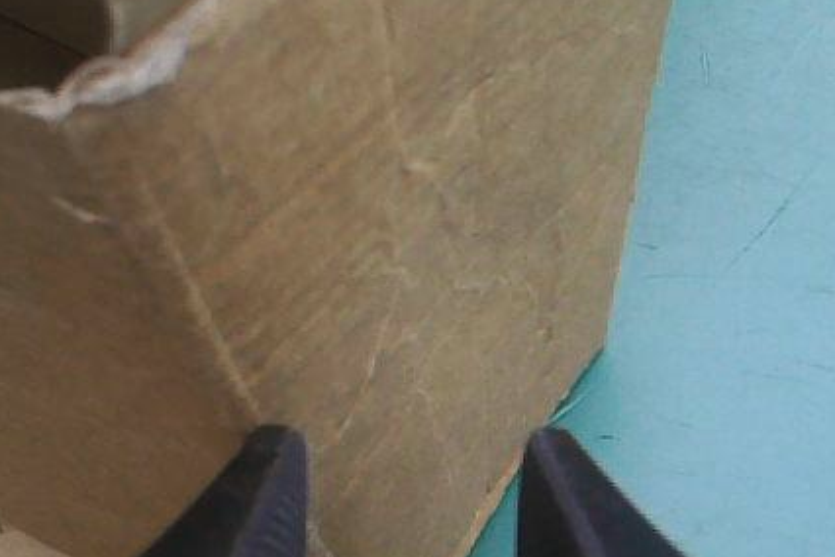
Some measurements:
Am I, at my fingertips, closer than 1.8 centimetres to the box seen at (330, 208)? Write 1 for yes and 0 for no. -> 0
